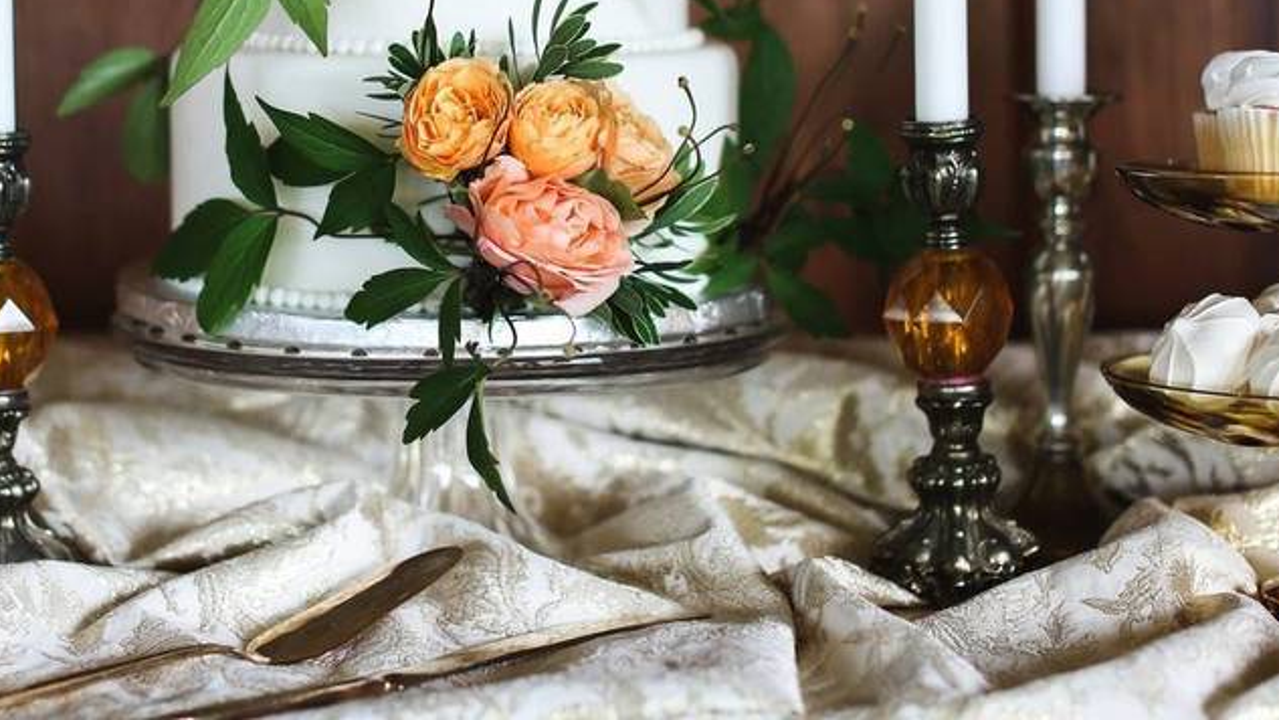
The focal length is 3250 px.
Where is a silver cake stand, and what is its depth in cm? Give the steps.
Pixel: (419, 344)
Edge pixels: (116, 326), (764, 350)
Apparent span = √((764 − 116)² + (350 − 326)²) = 648 px
Physical span ≈ 26.0 cm
Depth = focal length × physical span / apparent span = 3250 × 26.0 / 648 = 130.4 cm
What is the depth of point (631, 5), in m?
1.38
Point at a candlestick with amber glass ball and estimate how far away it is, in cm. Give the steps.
Pixel: (948, 379)
Edge pixels: (944, 124), (952, 601)
Apparent span = √((952 − 944)² + (601 − 124)²) = 477 px
Physical span ≈ 19.3 cm
Depth = focal length × physical span / apparent span = 3250 × 19.3 / 477 = 131.5 cm
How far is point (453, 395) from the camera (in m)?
1.25
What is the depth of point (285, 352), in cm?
129.8
